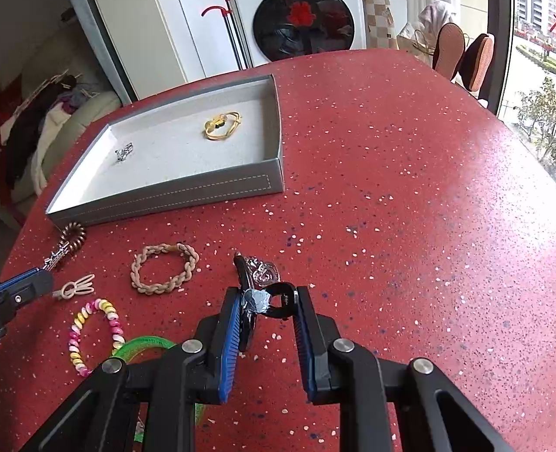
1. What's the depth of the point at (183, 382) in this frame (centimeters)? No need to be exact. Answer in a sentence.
Seen from the camera, the point at (183, 382) lies at a depth of 6 cm.
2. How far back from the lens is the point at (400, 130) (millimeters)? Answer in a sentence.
In this image, the depth of the point at (400, 130) is roughly 264 mm.
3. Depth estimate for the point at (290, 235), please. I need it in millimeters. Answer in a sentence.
From the lens, the point at (290, 235) is about 201 mm away.
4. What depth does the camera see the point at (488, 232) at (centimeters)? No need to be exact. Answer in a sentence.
The camera sees the point at (488, 232) at a depth of 17 cm.
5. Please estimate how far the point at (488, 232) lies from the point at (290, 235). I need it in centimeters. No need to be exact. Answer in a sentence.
Measured point to point, the point at (488, 232) and the point at (290, 235) are 17 cm apart.
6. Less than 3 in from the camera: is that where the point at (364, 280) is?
No
